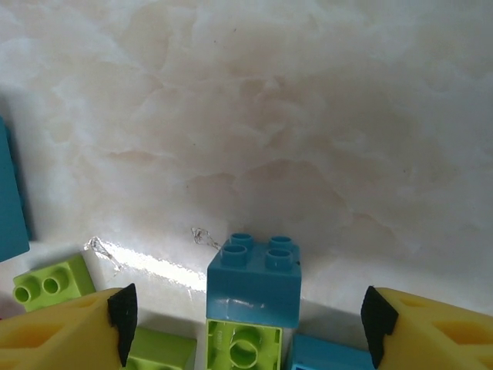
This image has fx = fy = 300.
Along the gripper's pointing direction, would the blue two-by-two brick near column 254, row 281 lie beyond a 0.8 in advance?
Nope.
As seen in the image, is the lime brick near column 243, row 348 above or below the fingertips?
Below.
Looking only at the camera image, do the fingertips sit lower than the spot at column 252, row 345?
Nope.
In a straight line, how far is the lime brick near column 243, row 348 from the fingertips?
About 2.1 in.
